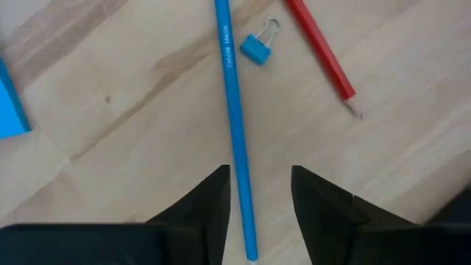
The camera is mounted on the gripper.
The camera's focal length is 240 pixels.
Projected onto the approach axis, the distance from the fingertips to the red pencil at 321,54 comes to 4.2 cm.
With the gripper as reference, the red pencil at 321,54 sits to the right.
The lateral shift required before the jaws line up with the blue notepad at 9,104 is 13.2 cm left.
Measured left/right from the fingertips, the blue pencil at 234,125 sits 1.2 cm left.
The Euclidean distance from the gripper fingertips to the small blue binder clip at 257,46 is 6.9 cm.
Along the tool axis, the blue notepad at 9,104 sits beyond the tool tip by 2.8 cm.
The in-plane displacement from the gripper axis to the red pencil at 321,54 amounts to 3.6 cm right and 5.0 cm up.
